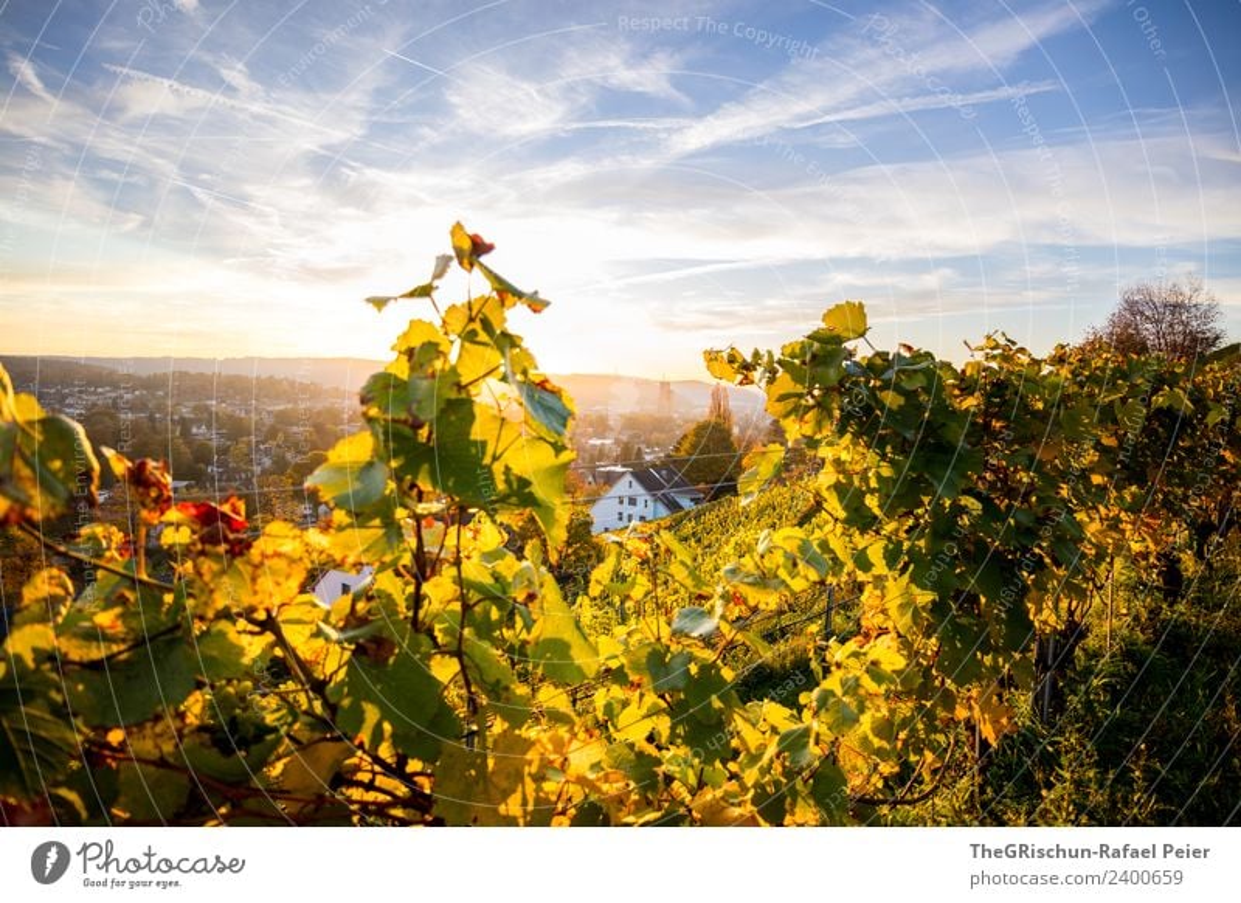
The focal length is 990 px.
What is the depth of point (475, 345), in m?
0.996
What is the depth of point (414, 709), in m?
0.996
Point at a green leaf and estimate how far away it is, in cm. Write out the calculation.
Pixel: (396, 702)
Endpoints: (345, 674), (458, 736)
Size in the image = sqrt((458 - 345)**2 + (736 - 674)**2) = 129 px
Real size ~ 12.9 cm
Depth = focal length * real size / size in the image = 990 * 12.9 / 129 = 99.0 cm
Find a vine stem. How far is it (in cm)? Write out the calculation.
Pixel: (463, 630)
Endpoints: (456, 506), (477, 731)
Size in the image = sqrt((477 - 456)**2 + (731 - 506)**2) = 226 px
Real size ~ 25.3 cm
Depth = focal length * real size / size in the image = 990 * 25.3 / 226 = 110.8 cm
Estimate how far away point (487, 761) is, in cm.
106.8
